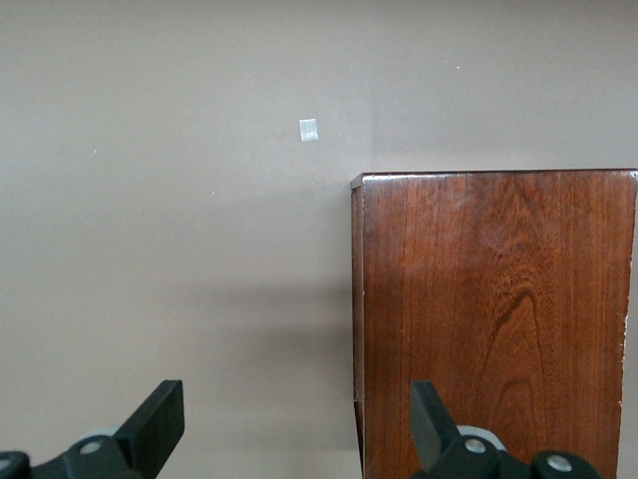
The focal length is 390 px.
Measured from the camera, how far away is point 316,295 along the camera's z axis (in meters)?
0.582

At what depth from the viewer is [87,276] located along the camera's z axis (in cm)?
58.3

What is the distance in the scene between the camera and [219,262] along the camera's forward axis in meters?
0.578

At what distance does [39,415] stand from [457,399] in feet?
2.099

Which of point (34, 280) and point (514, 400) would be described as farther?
point (34, 280)

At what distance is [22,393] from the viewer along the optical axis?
0.607 m

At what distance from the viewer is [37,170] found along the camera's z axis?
0.565 meters

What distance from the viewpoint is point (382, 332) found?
370 millimetres

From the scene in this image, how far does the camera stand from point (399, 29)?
53.5 cm

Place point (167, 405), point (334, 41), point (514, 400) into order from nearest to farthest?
point (167, 405) < point (514, 400) < point (334, 41)

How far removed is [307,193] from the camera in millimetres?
564

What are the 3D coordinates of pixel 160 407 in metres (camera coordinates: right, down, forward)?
(-0.055, 0.056, 0.131)

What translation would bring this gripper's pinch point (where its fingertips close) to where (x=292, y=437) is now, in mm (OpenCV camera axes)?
(-37, 245, 446)

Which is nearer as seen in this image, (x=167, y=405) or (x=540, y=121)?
(x=167, y=405)

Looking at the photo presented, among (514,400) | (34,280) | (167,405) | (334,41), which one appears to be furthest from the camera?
(34,280)

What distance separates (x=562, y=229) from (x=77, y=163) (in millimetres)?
628

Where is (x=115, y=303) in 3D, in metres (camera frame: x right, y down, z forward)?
(-0.317, 0.092, 0.588)

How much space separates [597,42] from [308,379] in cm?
63.9

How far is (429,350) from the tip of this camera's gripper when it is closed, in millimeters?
241

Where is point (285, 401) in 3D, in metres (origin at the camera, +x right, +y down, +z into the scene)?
(-0.057, 0.247, 0.603)

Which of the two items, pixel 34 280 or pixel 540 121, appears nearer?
pixel 540 121

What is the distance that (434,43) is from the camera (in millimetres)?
537

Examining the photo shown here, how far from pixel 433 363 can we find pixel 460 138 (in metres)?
0.333

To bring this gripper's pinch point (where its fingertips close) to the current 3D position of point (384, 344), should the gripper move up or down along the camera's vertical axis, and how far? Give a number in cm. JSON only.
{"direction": "down", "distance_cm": 3.5}

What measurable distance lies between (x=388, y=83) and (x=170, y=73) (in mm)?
309

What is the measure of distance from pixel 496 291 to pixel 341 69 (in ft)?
1.207

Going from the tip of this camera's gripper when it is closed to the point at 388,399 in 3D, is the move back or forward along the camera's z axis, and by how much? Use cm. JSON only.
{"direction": "forward", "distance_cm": 21.5}
